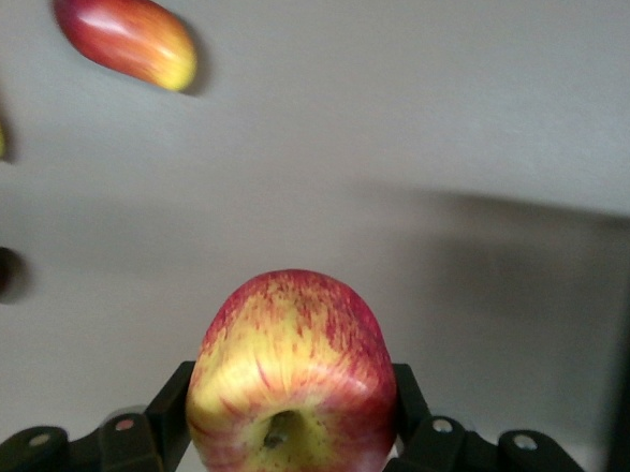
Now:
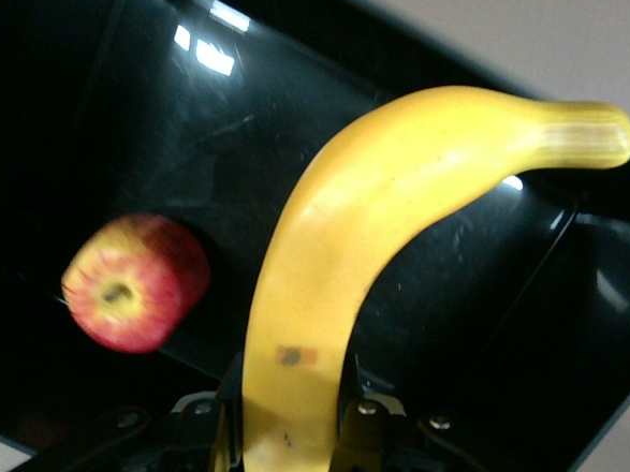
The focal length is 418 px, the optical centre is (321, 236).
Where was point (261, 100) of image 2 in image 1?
[457, 243]
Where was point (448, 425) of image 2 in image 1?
on the gripper
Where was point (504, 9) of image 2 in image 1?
[586, 157]
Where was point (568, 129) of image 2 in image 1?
out of view
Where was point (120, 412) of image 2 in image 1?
on the gripper
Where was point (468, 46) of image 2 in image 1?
[569, 182]
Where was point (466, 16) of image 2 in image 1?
[565, 167]
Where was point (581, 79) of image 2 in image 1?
out of view
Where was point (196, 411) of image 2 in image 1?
on the gripper
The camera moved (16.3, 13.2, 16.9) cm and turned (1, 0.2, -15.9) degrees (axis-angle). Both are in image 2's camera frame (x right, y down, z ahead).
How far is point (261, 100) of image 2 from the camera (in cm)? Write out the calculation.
Same point in image 1: (457, 243)
Lens distortion: small
With the camera's turn undone = (457, 243) rotated by (-1, -0.2, 15.9) degrees = (447, 287)
Parallax in y = 287 − 100 = 187 px
Pixels from centre = 287 − 236 = 51 px
Depth = (focal length × move down − pixels from centre × move ahead) ÷ parallax = (418 × 13.2 − 51 × 16.9) ÷ 187 = (5517.6 − 861.9) ÷ 187 = 4655.7 ÷ 187 = 24.9 cm
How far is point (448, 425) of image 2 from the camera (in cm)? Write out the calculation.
Same point in image 1: it moves with the camera, so can't triangulate
Estimated depth ≈ 10.9 cm
